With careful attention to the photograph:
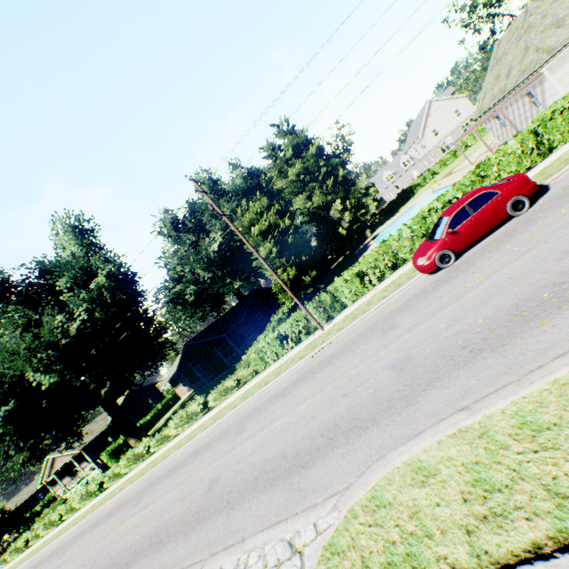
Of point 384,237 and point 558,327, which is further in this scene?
point 384,237

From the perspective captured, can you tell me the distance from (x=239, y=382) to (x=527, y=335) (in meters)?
18.2

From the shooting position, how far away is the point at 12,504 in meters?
65.3

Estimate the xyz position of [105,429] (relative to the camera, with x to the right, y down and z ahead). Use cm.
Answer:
(-2672, 2168, 4244)

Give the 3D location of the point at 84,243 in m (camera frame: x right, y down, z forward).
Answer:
(-19.29, -4.00, 27.50)

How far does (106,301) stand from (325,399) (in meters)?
24.0

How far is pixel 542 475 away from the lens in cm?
343

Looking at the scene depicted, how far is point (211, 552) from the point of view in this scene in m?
6.97

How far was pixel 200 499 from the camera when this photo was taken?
392 inches

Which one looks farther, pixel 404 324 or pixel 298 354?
pixel 298 354

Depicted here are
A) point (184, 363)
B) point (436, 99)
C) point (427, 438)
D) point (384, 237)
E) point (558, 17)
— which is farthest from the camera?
point (436, 99)

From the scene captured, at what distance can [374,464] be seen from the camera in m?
5.57

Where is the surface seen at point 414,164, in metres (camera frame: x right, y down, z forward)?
(31.39, -28.82, 68.56)

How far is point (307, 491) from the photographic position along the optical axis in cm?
633

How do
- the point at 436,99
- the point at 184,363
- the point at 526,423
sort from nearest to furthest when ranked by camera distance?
the point at 526,423, the point at 184,363, the point at 436,99

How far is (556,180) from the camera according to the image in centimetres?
1088

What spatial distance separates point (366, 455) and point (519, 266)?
6.45m

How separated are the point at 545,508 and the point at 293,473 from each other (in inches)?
213

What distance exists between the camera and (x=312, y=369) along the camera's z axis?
42.2ft

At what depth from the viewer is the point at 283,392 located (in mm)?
13125

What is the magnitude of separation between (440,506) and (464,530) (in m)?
0.44

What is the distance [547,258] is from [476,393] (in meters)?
4.45

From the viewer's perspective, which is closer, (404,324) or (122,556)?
(404,324)
